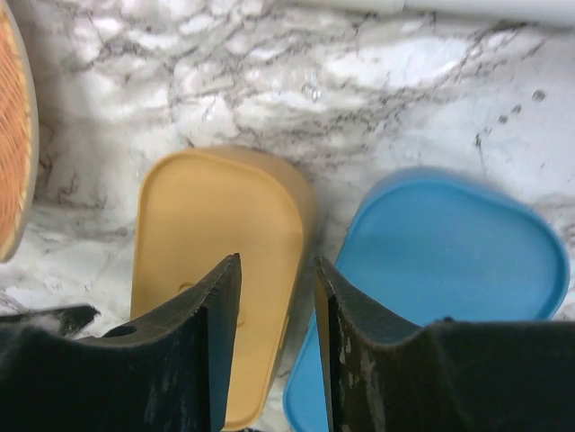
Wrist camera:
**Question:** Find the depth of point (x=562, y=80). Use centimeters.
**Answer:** 18 cm

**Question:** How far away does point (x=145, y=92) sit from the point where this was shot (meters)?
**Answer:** 0.24 m

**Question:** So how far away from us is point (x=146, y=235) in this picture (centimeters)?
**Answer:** 22 cm

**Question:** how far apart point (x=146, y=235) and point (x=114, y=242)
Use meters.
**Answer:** 0.09 m

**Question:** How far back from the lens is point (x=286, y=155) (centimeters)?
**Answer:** 23 cm

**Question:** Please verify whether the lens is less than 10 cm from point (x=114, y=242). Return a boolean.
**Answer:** false

